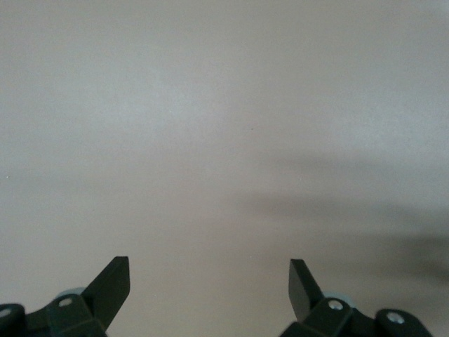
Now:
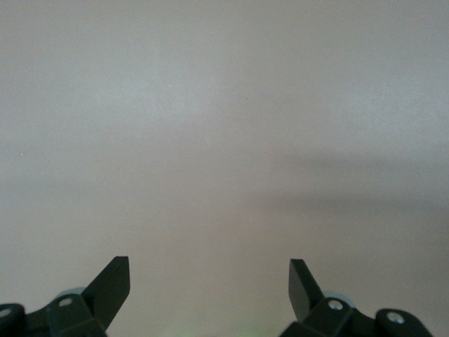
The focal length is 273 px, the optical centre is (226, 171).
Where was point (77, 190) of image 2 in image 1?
[66, 218]
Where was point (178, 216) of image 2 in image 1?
[174, 249]
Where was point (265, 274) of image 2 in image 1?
[265, 313]
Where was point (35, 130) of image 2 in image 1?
[23, 152]
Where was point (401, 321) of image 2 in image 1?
on the gripper
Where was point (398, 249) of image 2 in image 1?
[406, 292]
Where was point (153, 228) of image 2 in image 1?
[147, 261]
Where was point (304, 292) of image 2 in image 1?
on the gripper
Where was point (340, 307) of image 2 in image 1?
on the gripper
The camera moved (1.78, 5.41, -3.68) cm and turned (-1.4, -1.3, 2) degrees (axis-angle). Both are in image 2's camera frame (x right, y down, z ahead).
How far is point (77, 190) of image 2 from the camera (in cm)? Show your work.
In image 1: (66, 218)
Lens distortion: small
Without the rotation = (66, 218) rotated by (1.4, 1.3, -2) degrees = (76, 216)
Parallax in y = 216 − 190 = 26 px
Pixels from centre = 216 − 171 = 45 px
Depth = (focal length × move down − pixels from centre × move ahead) / parallax = (273 × 5.41 − 45 × (-3.68)) / 26 = (1476.93 − (-165.6)) / 26 = 1642.53 / 26 = 63.2 cm
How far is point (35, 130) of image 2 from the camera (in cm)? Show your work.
In image 1: (23, 152)
Lens distortion: small
Without the rotation = (23, 152) rotated by (1.4, 1.3, -2) degrees = (31, 153)
Parallax in y = 153 − 130 = 23 px
Pixels from centre = 153 − 171 = -18 px
Depth = (focal length × move down − pixels from centre × move ahead) / parallax = (273 × 5.41 − (-18) × (-3.68)) / 23 = (1476.93 − 66.24) / 23 = 1410.69 / 23 = 61.3 cm
